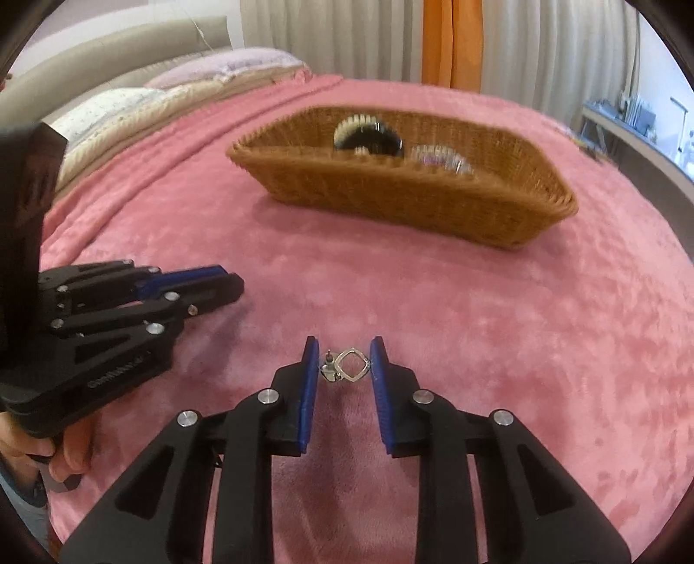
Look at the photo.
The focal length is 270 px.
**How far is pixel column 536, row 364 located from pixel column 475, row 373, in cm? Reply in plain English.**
Roughly 4.3 cm in a straight line.

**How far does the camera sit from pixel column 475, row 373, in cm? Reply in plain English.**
Somewhere near 12.2 cm.

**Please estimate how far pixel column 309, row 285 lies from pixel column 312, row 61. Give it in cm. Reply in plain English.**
Looks like 210.1 cm.

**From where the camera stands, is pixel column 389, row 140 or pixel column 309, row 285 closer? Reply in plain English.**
That would be pixel column 309, row 285.

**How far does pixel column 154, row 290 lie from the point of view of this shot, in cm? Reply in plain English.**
12.1 cm from the camera.

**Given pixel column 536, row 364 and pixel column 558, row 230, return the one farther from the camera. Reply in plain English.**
Pixel column 558, row 230 is the farther one.

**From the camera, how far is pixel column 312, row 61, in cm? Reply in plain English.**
It's 147.0 cm away.

